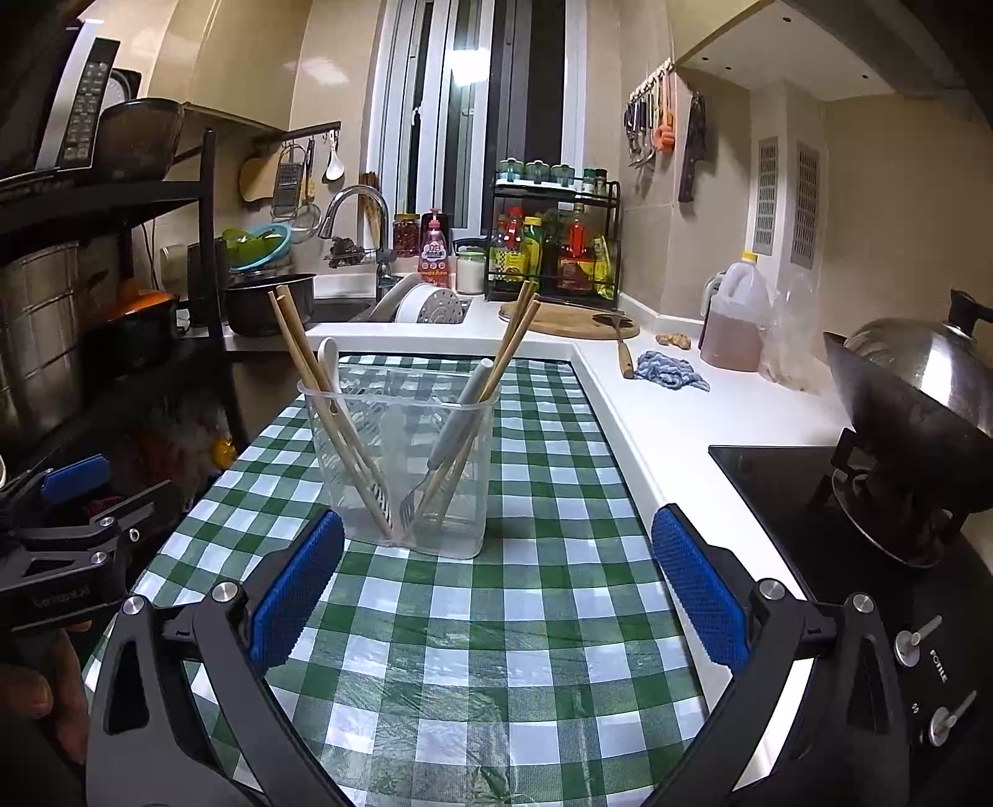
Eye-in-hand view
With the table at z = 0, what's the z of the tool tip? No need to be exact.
The drop is 17 cm.
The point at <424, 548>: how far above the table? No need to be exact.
It's 0 cm up.
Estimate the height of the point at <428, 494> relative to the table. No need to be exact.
Its height is 6 cm.
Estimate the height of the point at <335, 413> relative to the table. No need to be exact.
Its height is 13 cm.
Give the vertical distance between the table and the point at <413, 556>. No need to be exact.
It's 0 cm up.
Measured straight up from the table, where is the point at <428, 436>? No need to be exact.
Its height is 12 cm.
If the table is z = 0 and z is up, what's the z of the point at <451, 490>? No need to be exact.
It's 7 cm up.
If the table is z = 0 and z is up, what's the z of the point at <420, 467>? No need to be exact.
Its height is 9 cm.
